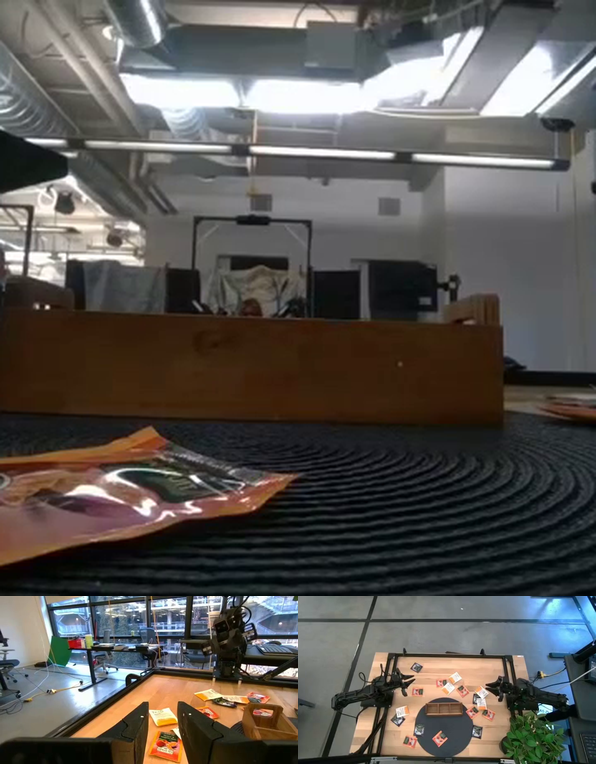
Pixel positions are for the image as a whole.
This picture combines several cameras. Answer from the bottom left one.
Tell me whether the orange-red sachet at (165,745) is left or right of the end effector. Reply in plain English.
In this image, the orange-red sachet at (165,745) sits on the gripper's right.
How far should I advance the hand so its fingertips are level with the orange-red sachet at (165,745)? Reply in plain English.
Moving straight along its axis, the tool tip reaches the level of the orange-red sachet at (165,745) after 0.16 m.
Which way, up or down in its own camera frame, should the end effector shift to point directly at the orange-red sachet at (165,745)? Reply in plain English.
To point straight at the orange-red sachet at (165,745), the robot's hand shifts in its camera picture down.
